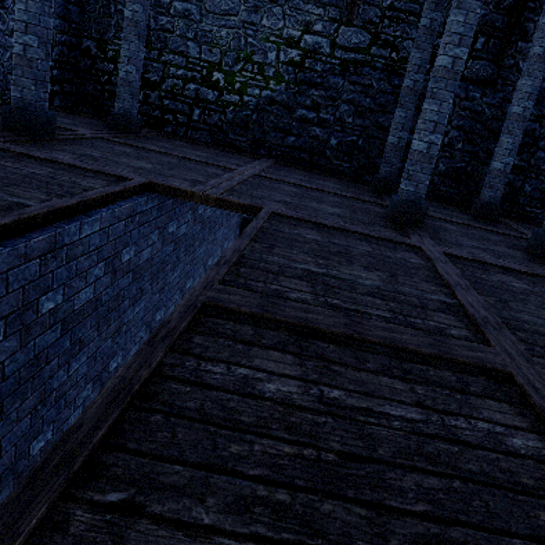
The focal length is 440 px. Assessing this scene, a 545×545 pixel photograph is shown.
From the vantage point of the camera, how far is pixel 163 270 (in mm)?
7091

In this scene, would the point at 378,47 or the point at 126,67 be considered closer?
the point at 126,67

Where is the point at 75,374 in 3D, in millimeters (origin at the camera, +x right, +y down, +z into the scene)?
(-2054, 1058, 4995)

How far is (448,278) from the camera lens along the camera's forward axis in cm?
434

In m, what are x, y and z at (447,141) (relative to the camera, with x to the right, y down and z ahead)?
(4.68, -3.50, 11.22)

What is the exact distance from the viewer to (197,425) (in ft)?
5.92

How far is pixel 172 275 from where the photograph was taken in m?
7.61

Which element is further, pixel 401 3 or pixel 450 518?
pixel 401 3

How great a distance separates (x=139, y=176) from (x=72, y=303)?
211 centimetres

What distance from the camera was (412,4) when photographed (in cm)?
1076

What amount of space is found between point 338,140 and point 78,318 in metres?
8.90

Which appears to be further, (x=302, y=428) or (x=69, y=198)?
(x=69, y=198)

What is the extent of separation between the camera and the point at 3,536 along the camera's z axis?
1.26 metres

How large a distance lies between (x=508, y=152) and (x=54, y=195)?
29.2ft

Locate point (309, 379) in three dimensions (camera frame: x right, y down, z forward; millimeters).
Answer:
(193, 536, 2258)

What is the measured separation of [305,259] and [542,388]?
86.8 inches

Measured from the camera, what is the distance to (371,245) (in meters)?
5.13

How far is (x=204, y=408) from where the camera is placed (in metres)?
1.90

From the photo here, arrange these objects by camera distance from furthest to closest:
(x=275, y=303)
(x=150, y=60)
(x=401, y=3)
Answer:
(x=150, y=60) → (x=401, y=3) → (x=275, y=303)

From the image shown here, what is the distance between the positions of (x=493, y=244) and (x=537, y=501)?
5.99m

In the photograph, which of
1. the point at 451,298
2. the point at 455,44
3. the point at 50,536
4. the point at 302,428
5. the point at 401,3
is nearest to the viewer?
the point at 50,536

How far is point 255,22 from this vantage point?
11471 millimetres

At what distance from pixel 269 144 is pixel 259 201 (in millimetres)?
6543
